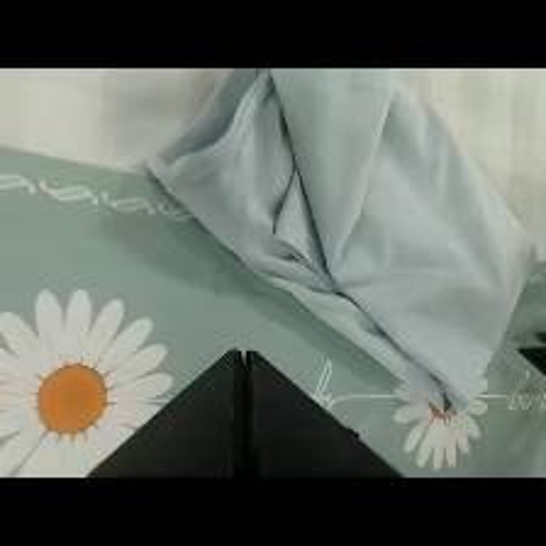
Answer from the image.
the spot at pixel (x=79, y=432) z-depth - 31.8 cm
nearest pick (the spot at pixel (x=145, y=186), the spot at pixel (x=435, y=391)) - the spot at pixel (x=145, y=186)
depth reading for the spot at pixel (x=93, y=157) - 33.0 cm
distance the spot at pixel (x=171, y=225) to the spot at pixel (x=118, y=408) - 11.2 cm
